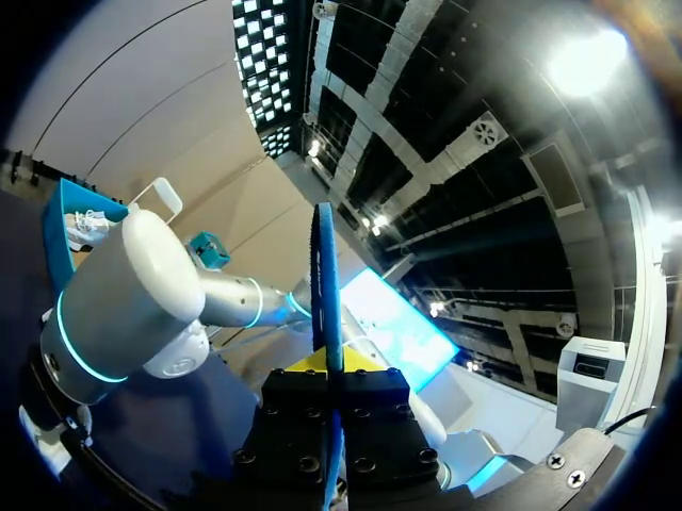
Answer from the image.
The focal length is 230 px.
Input: nearer the camera? the spot at pixel [467, 302] or the spot at pixel [285, 161]
Output: the spot at pixel [467, 302]
Input: What's the camera depth reading for the spot at pixel [353, 253]?
Output: approx. 2.28 m
Input: Where along the depth axis is the spot at pixel [493, 139], counting from the camera?
Output: approx. 2.82 m
Input: For this image, is the spot at pixel [420, 261] less than 4 m away from the camera? Reply YES or NO.
Output: NO
Input: I want to know how far the spot at pixel [408, 307] is from the camera.
Output: approx. 1.61 m
Input: camera to the spot at pixel [164, 164] distance pls
Output: approx. 1.61 m
Input: Measure the straight-line distance from the spot at pixel [285, 161] to the spot at pixel [420, 261].
Output: approx. 6.30 m
Input: Could you work out the distance between the spot at pixel [467, 302] and the spot at pixel [493, 139]?
Output: approx. 4.86 m
